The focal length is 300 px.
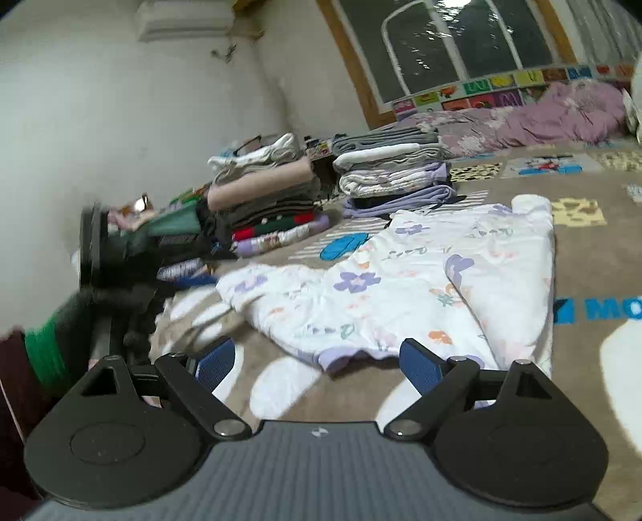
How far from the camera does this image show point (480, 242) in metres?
0.262

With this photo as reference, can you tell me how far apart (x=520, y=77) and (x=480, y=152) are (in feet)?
2.087

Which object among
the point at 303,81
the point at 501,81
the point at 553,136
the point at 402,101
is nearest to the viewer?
the point at 553,136

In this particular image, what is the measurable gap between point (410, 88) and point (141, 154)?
1776mm

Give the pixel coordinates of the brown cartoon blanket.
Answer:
(594, 247)

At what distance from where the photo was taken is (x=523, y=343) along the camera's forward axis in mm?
142

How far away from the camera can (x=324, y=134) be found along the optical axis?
224.6 centimetres

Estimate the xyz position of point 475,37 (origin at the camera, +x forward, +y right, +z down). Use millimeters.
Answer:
(1175, 940, -1392)

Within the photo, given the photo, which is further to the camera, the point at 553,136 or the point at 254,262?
the point at 553,136

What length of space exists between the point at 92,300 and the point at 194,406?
0.826 ft

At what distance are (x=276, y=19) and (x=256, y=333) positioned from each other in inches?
108.06

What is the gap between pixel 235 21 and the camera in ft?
6.184

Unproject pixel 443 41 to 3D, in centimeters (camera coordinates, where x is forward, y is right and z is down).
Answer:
(131.6, 77.9, -142.5)

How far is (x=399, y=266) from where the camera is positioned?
0.326m

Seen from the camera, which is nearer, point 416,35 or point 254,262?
point 254,262

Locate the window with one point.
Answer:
(460, 37)

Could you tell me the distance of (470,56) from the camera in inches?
50.18

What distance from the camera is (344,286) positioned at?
32.7cm

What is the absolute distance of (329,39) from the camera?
1756 mm

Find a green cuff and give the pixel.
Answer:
(44, 348)
